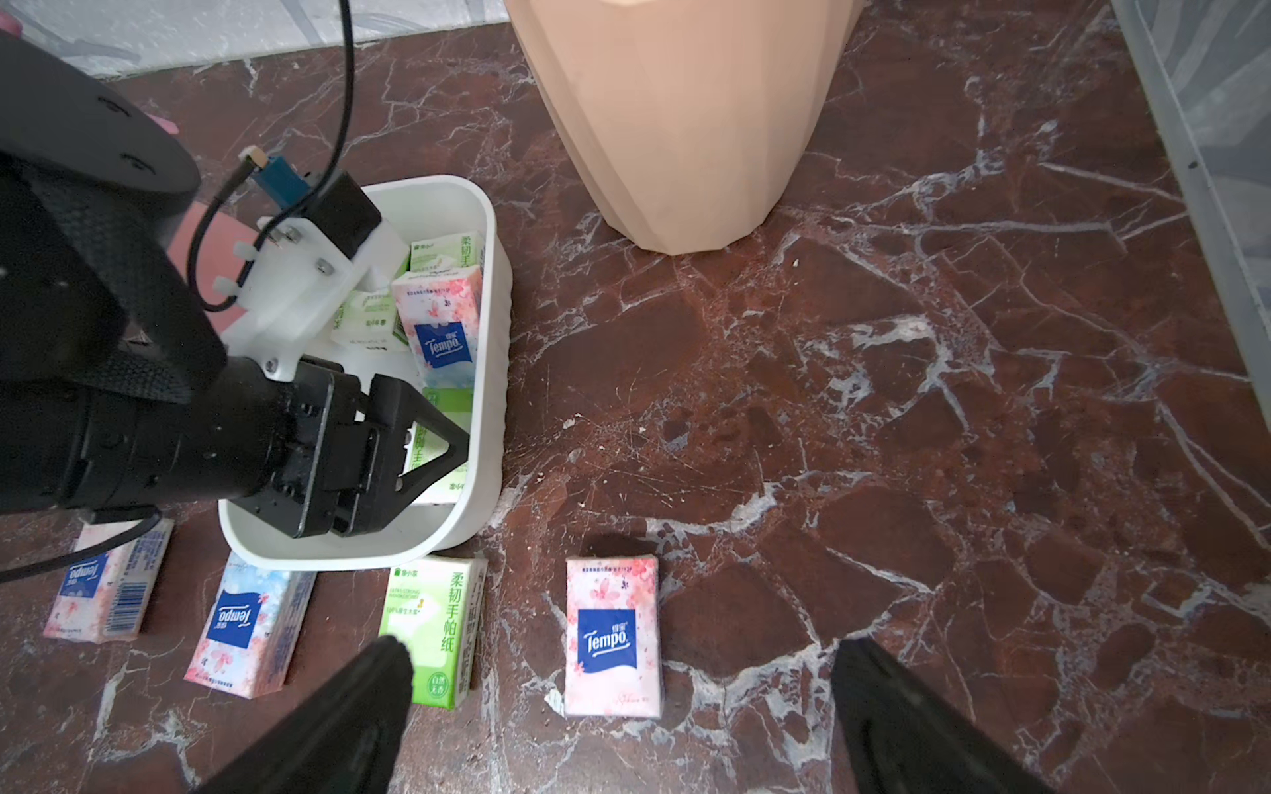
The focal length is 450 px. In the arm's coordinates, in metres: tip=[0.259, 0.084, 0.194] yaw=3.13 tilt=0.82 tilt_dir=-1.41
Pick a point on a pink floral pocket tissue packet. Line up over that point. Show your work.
Pink floral pocket tissue packet: at (611, 588)
Spot straight below the gripper: (677, 600)
Error right in the picture ~ -0.035 m
Error up in the picture ~ 0.007 m
Picture right, in the arm's axes = (cos(yaw), sin(yaw)) = (cos(3.13), sin(3.13)) = (-1.000, 0.012)
Picture up, in the arm's axes = (-sin(yaw), cos(yaw)) = (-0.012, -1.000)
Move = error right * picture right + error up * picture up = -0.035 * (-1.000, 0.012) + 0.007 * (-0.012, -1.000) = (0.035, -0.007) m
Goal = tip + move = (0.259, 0.084) + (0.035, -0.007) = (0.294, 0.077) m
Distance to move = sqrt(0.035**2 + (-0.007)**2) = 0.036 m
Lined up before the move (within 0.02 m)? 0.036 >= 0.02, so no
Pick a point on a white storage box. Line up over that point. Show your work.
White storage box: at (430, 205)
Spot straight below the gripper: (677, 600)
Error right in the picture ~ -0.171 m
Error up in the picture ~ 0.252 m
Picture right, in the arm's axes = (cos(yaw), sin(yaw)) = (cos(3.13), sin(3.13)) = (-1.000, 0.012)
Picture up, in the arm's axes = (-sin(yaw), cos(yaw)) = (-0.012, -1.000)
Move = error right * picture right + error up * picture up = -0.171 * (-1.000, 0.012) + 0.252 * (-0.012, -1.000) = (0.168, -0.254) m
Goal = tip + move = (0.259, 0.084) + (0.168, -0.254) = (0.427, -0.170) m
Distance to move = sqrt(0.168**2 + (-0.254)**2) = 0.305 m
Lined up before the move (within 0.02 m)? 0.305 >= 0.02, so no
